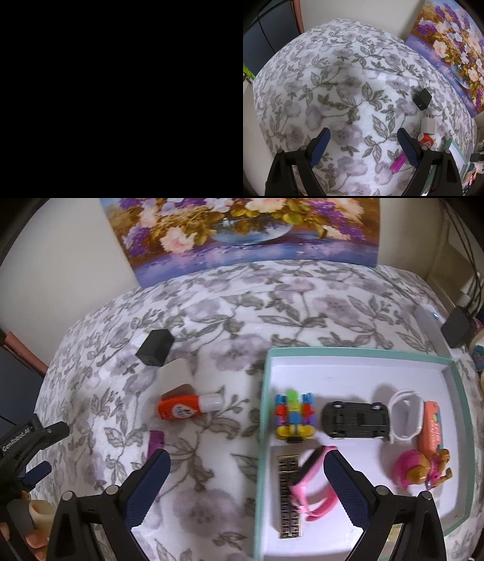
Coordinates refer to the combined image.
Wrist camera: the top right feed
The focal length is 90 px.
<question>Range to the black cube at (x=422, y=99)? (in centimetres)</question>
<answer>~20.3 centimetres</answer>
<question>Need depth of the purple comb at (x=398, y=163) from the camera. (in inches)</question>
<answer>~6.5 inches</answer>
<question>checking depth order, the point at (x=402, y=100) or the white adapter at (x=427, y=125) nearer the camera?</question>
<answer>the white adapter at (x=427, y=125)</answer>
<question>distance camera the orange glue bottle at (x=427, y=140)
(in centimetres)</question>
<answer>~17.2 centimetres</answer>
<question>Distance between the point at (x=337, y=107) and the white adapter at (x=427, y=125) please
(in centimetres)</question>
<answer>~22.6 centimetres</answer>
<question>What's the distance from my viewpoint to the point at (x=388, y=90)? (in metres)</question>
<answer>~0.235 metres</answer>
